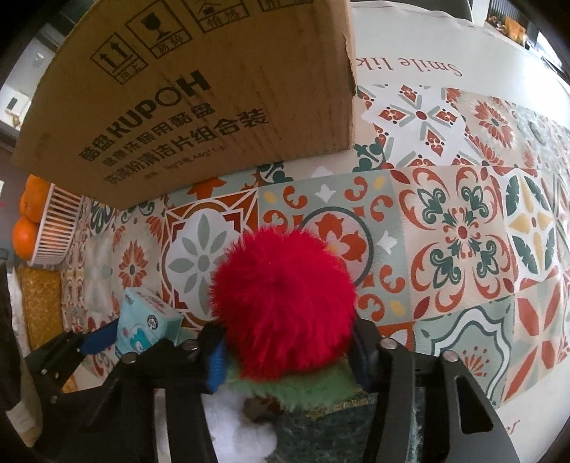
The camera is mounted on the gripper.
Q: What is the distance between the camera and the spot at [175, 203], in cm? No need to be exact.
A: The spot at [175, 203] is at a depth of 17 centimeters.
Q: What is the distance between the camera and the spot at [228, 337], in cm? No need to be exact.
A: The spot at [228, 337] is at a depth of 9 centimeters.
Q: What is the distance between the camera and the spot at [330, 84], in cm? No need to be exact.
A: The spot at [330, 84] is at a depth of 8 centimeters.
